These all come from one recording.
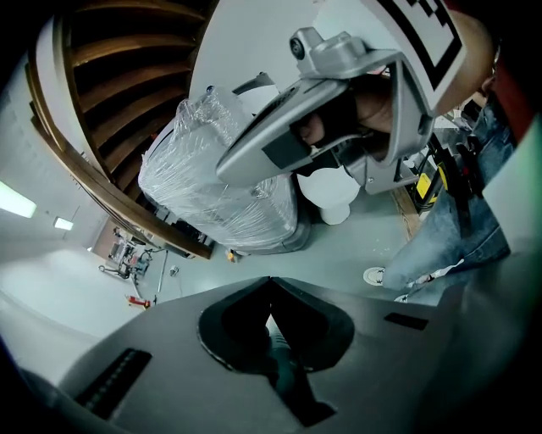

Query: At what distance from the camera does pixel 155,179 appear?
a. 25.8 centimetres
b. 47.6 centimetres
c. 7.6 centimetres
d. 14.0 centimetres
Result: b
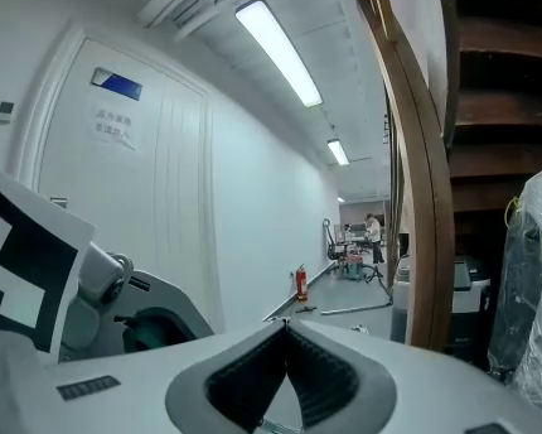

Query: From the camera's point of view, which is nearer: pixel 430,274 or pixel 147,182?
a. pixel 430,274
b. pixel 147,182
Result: a
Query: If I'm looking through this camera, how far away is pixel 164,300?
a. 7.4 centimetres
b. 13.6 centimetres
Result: b
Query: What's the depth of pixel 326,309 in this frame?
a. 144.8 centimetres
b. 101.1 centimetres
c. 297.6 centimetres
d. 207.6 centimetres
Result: d
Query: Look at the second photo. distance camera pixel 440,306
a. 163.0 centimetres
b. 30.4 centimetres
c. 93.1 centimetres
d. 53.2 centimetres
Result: d
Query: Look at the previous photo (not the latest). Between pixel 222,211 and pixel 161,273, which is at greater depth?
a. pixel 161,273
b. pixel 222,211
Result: a
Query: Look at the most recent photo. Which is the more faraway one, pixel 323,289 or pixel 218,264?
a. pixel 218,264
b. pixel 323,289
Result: b
